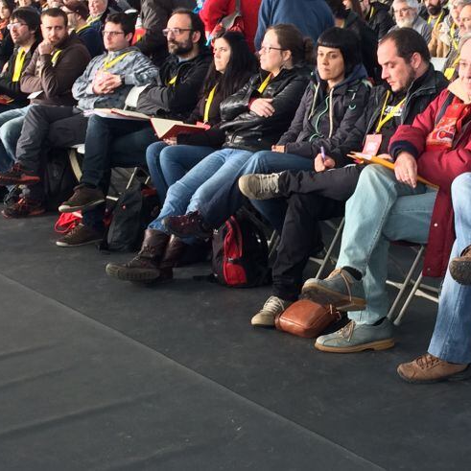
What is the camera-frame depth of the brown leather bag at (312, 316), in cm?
386.5
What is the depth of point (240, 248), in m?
4.55
